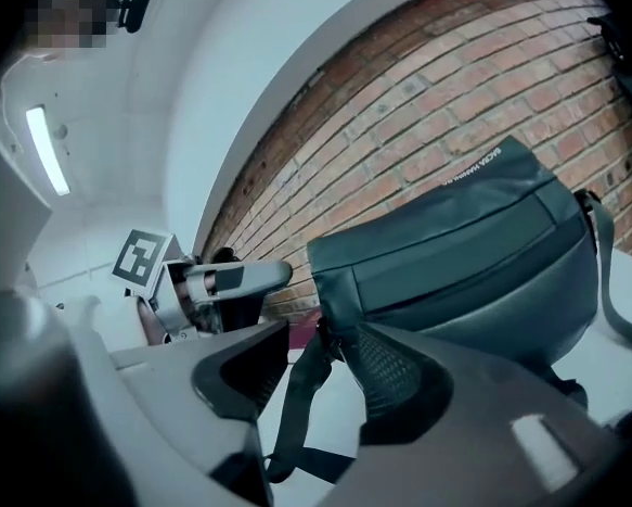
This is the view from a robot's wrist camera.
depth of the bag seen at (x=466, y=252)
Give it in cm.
10.8 centimeters

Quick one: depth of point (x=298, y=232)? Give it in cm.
58.2 centimeters

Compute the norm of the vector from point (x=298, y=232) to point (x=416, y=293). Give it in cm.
49.1 centimeters

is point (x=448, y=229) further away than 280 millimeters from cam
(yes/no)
no

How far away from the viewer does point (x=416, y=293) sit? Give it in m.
0.127 meters

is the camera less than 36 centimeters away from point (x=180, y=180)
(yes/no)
no

